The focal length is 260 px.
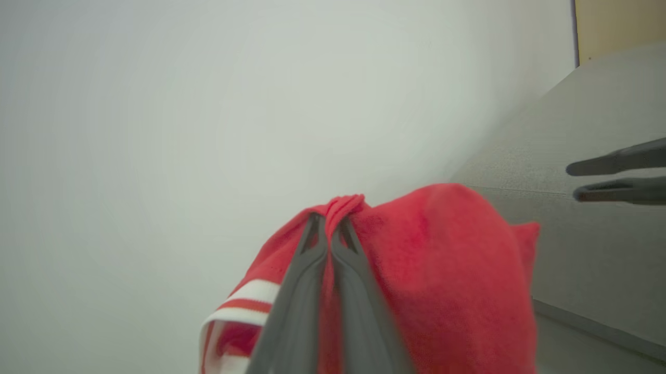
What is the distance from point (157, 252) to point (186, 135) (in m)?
0.22

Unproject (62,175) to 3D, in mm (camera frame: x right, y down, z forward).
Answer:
(-418, -9, 373)

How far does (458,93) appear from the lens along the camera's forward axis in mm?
856

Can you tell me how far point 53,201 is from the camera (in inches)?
14.57

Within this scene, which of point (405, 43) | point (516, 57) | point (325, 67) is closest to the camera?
point (325, 67)

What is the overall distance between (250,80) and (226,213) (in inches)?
10.64

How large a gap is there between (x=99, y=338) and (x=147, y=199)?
256 millimetres

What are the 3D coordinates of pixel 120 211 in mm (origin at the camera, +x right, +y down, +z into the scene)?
(-356, 52, 418)

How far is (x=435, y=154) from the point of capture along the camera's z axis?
0.83 metres

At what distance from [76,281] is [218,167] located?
11.55 inches

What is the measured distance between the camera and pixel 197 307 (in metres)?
0.50

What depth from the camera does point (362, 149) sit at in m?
0.67

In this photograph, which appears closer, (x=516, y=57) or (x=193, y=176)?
(x=193, y=176)

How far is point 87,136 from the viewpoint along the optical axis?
15.12 inches

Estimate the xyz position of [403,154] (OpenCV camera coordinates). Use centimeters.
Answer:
(21.6, -7.8, 75.2)

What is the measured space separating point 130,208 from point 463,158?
0.96m

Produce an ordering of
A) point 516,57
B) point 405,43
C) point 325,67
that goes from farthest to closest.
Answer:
1. point 516,57
2. point 405,43
3. point 325,67

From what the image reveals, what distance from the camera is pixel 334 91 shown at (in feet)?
1.98

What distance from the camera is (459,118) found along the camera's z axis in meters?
0.88

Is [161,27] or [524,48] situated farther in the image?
[524,48]

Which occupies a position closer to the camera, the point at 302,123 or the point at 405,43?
the point at 302,123

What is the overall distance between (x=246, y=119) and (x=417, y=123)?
50.5 cm

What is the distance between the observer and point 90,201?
0.40 meters
